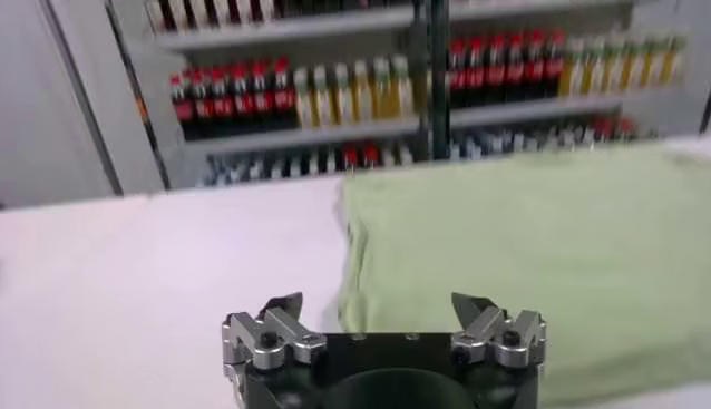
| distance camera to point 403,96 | 1.3 metres |
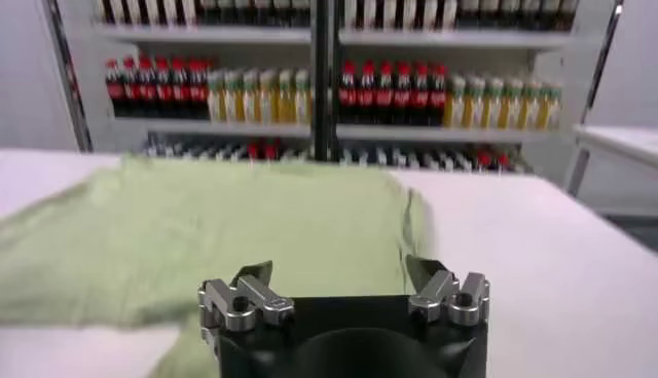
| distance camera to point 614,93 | 1.9 metres |
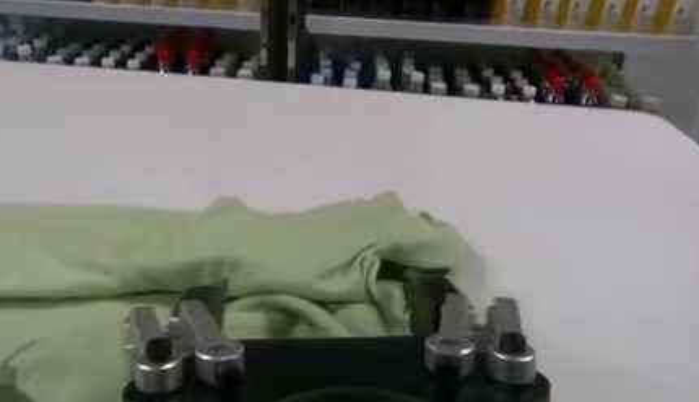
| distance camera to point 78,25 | 1.5 metres |
